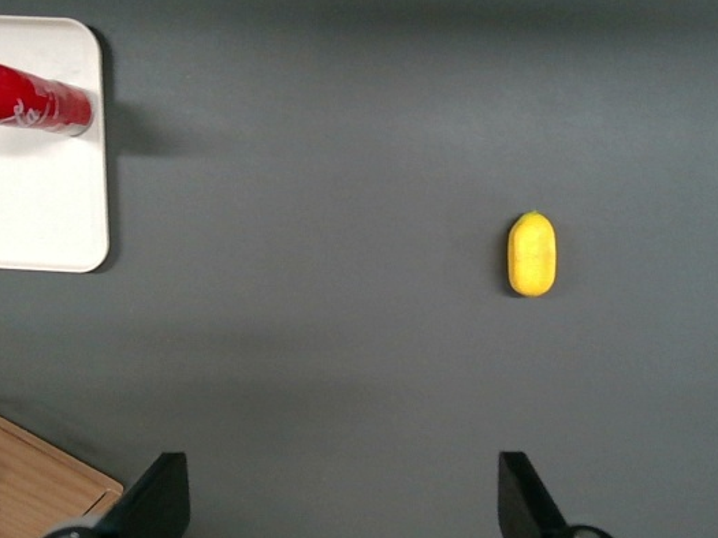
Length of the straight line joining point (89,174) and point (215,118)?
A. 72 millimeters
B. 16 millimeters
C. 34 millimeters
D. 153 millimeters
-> D.
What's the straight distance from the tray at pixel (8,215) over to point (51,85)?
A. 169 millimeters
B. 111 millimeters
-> A.
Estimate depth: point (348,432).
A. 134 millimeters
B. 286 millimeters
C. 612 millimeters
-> C.
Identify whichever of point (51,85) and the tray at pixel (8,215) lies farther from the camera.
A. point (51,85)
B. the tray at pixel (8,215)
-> B.
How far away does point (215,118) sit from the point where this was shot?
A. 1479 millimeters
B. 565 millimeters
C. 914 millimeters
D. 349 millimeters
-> B.
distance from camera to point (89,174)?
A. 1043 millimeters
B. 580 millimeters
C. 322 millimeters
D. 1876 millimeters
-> B.
